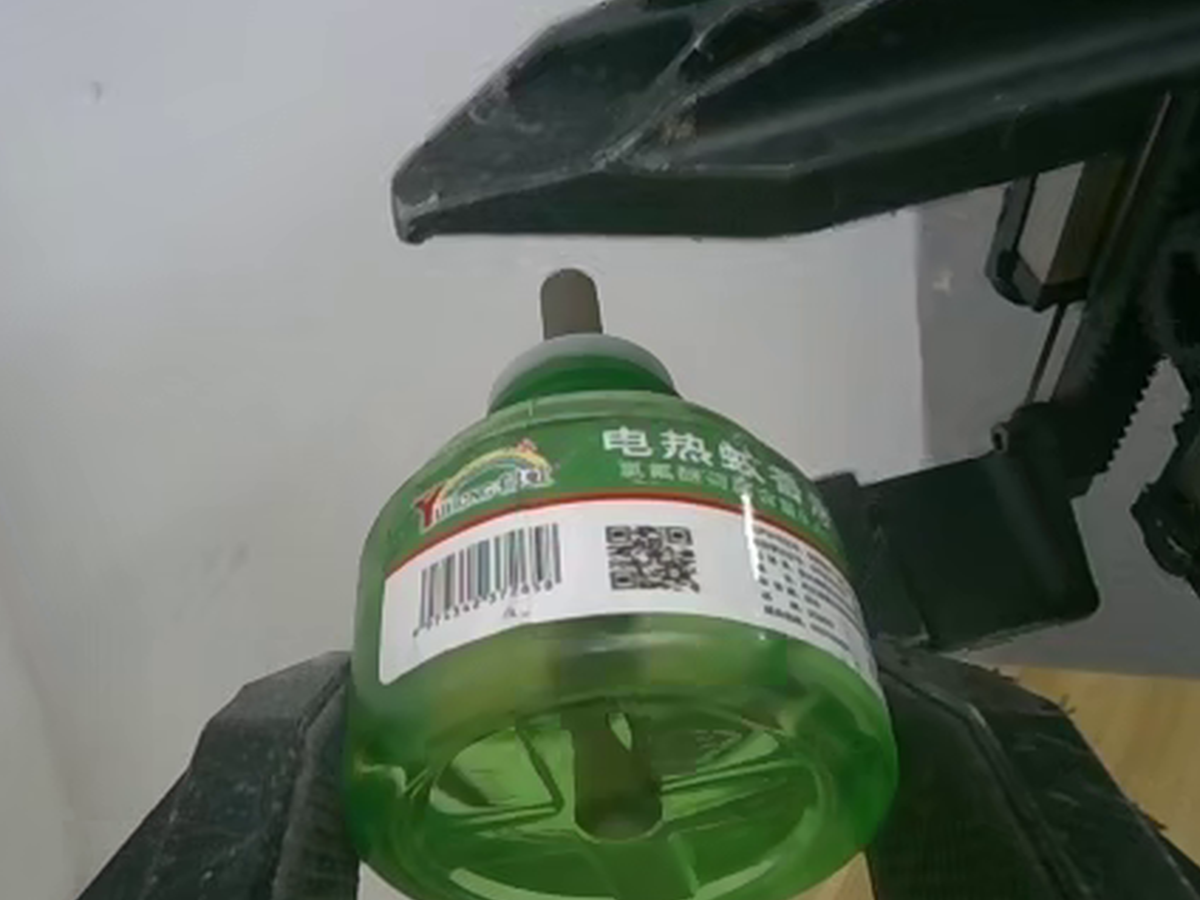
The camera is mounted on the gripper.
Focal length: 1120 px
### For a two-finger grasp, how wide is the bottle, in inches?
2 inches

